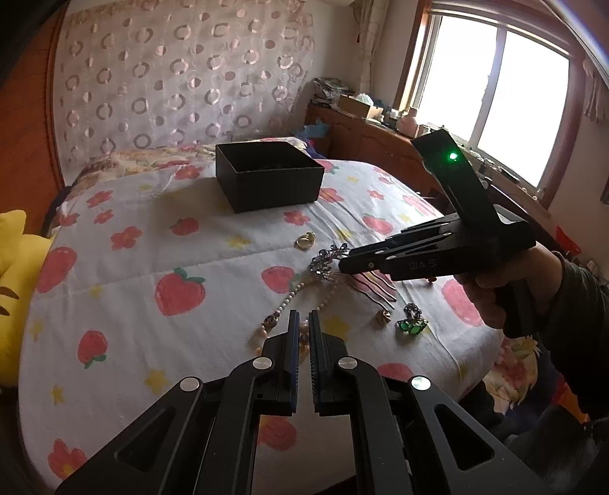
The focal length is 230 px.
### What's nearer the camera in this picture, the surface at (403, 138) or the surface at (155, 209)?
the surface at (155, 209)

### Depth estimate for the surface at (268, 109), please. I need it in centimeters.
185.1 centimeters

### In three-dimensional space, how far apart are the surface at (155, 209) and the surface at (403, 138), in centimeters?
164.7 centimeters

